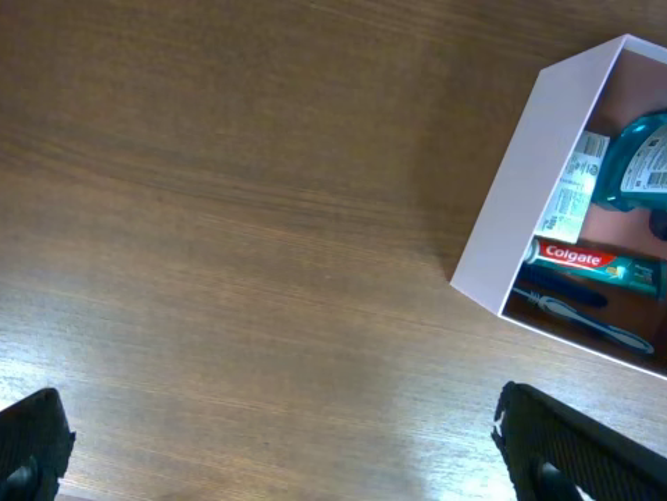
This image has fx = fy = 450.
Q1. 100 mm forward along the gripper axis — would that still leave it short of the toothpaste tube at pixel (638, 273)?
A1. yes

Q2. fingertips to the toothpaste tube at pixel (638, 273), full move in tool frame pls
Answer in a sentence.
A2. Go 291 mm to the right, 108 mm down and 256 mm forward.

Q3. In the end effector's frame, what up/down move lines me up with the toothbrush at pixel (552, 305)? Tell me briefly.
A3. It's 141 mm down in the gripper's frame.

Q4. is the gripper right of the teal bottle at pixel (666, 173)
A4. no

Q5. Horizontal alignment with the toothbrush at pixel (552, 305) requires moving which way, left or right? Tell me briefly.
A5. That's right.

